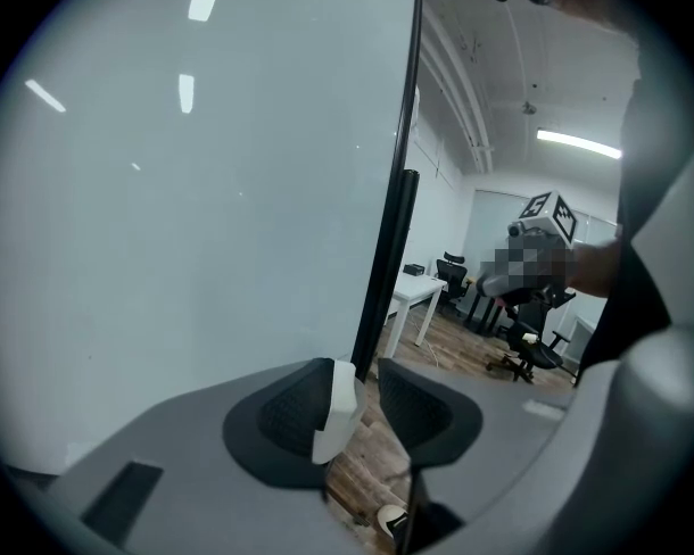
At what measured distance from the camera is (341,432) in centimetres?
12.7

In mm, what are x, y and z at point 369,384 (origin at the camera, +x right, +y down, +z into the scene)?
(173, 842, 1213)

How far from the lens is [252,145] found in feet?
0.238

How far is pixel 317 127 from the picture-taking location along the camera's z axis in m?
0.092

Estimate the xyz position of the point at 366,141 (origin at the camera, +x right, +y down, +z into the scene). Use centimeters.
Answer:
(1.7, -11.6, 12.3)

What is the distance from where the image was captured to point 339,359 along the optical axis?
203 millimetres

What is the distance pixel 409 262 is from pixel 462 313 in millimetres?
1737

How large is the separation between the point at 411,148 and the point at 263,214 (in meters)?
2.078

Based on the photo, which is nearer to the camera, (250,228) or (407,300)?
(250,228)

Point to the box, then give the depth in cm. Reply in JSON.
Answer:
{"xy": [337, 409], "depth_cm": 11.3}

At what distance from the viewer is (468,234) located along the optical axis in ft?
9.233

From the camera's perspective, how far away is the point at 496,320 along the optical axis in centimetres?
228.3

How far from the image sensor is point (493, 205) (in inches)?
96.55

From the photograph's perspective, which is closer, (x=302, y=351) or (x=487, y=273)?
(x=302, y=351)

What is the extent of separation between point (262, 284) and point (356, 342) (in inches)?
6.03

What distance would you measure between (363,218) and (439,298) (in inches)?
129.37

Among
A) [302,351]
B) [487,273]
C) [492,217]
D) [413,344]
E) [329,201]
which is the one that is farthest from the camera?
[492,217]

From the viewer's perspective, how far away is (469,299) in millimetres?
2736
